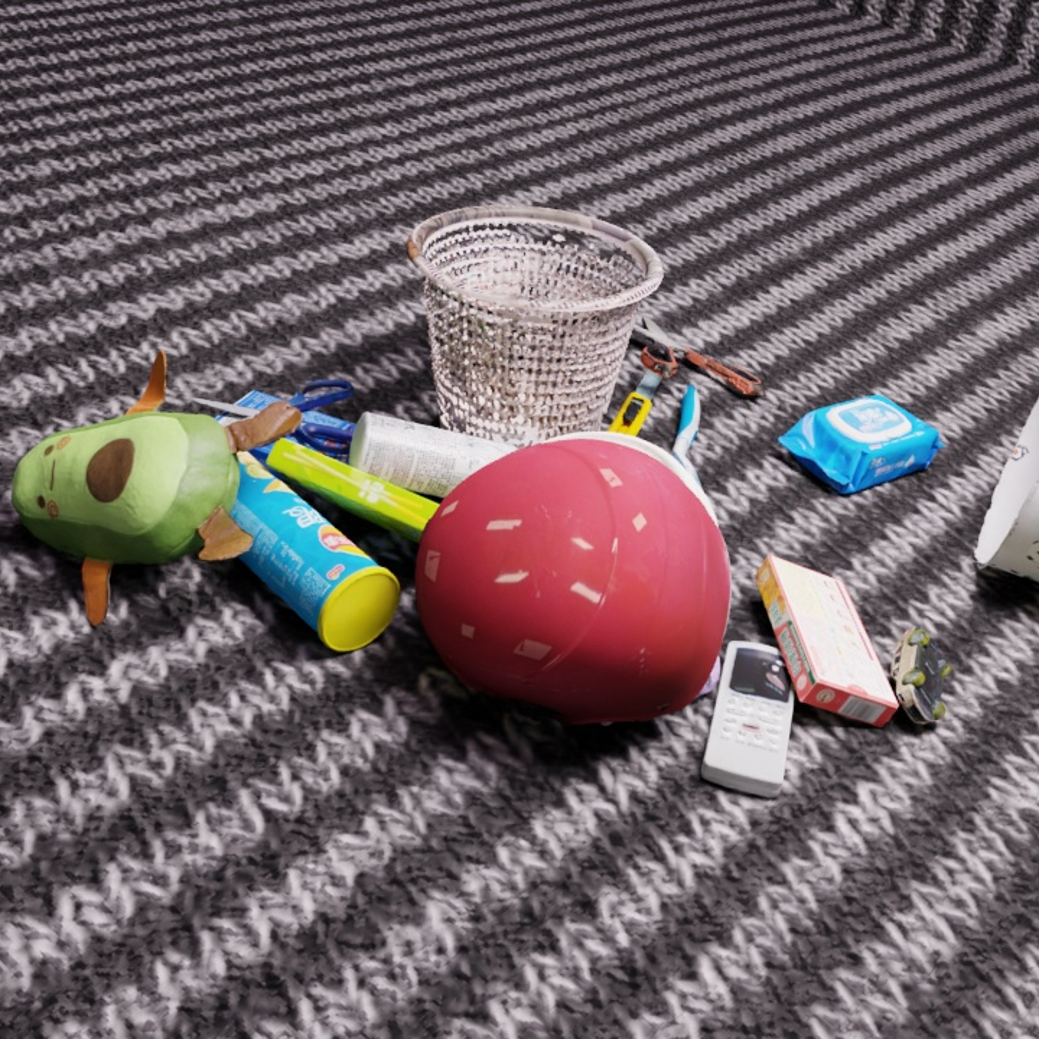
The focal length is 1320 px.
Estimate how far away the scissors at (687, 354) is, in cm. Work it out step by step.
Opposite edges: (633, 325), (759, 396)
Actual size across the line of sight ≈ 15.6 cm
Size in the image = √((759 − 633)² + (396 − 325)²) = 145 px
Depth = focal length × actual size / size in the image = 1320 × 15.6 / 145 = 142.0 cm
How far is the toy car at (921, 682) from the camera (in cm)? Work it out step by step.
Opposite edges: (925, 629), (914, 722)
Actual size across the line of sight ≈ 7.3 cm
Size in the image = √((925 − 914)² + (722 − 629)²) = 94 px
Depth = focal length × actual size / size in the image = 1320 × 7.3 / 94 = 102.5 cm
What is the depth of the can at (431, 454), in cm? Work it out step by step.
Opposite edges: (360, 415), (512, 451)
Actual size across the line of sight ≈ 13.5 cm
Size in the image = √((512 − 360)² + (451 − 415)²) = 156 px
Depth = focal length × actual size / size in the image = 1320 × 13.5 / 156 = 114.2 cm
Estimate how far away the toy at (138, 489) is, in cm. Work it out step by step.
Opposite edges: (82, 577), (301, 412)
Actual size across the line of sight ≈ 20.9 cm
Size in the image = √((301 − 82)² + (577 − 412)²) = 274 px
Depth = focal length × actual size / size in the image = 1320 × 20.9 / 274 = 100.7 cm
